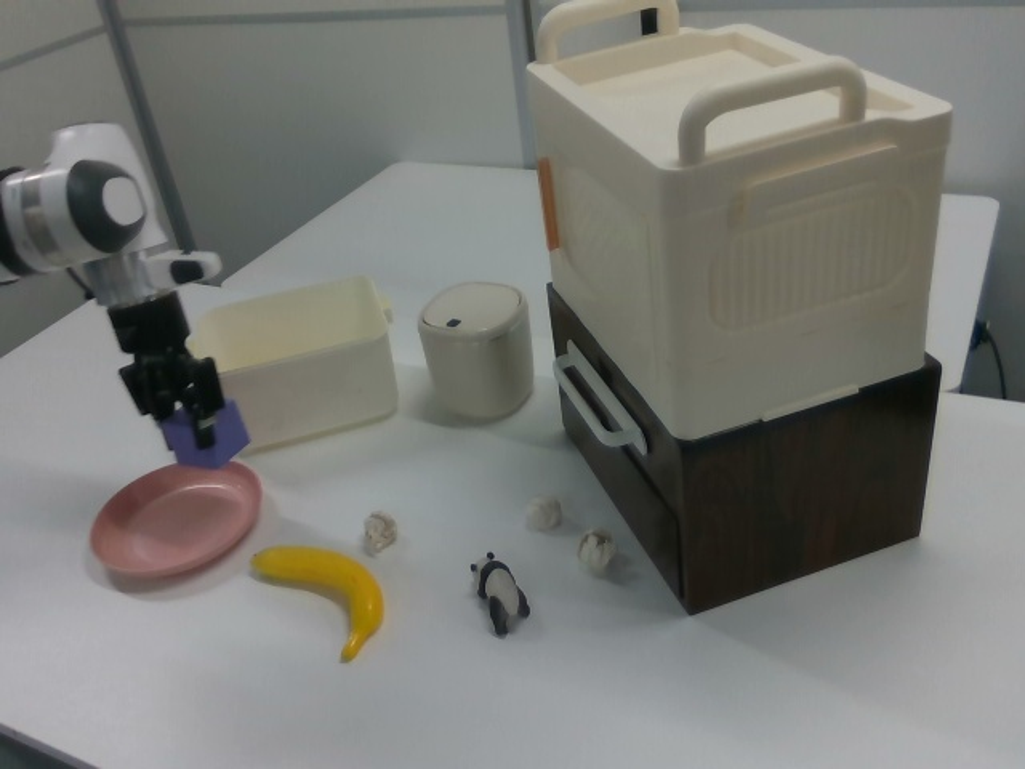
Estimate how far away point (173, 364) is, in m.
1.039
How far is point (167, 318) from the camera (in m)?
1.028
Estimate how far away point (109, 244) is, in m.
0.922
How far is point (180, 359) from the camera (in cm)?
103.5
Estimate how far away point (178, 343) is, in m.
1.037
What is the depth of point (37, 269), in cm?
93.0
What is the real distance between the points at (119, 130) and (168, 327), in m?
0.205
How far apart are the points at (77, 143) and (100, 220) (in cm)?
10.1
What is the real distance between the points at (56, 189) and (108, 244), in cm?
6.5
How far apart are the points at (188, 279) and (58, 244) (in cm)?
14.5
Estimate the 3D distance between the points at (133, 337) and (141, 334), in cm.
1.0
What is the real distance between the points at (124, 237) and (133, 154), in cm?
11.8
